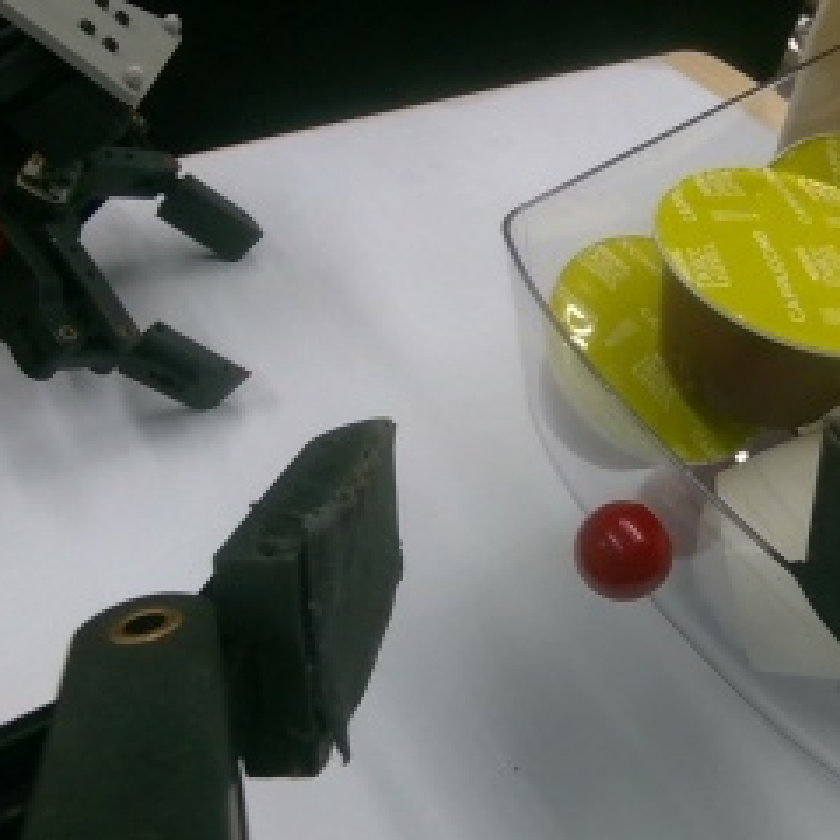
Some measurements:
Question: The small red knob near <624, 547> less wide than 4 cm?
Answer: Yes.

Question: What is the distance between the camera and the small red knob near <624, 547>? Report lengths in cm. No need to be exact. Number only.
Answer: 13

